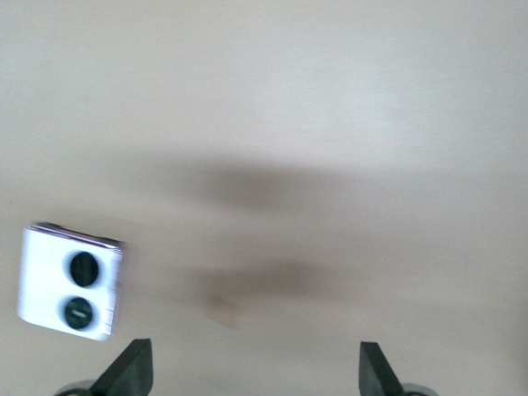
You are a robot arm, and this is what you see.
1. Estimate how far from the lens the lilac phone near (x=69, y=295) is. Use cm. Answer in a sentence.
Relative to the camera, the lilac phone near (x=69, y=295) sits at a depth of 29.4 centimeters.
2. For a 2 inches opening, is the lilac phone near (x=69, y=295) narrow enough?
no
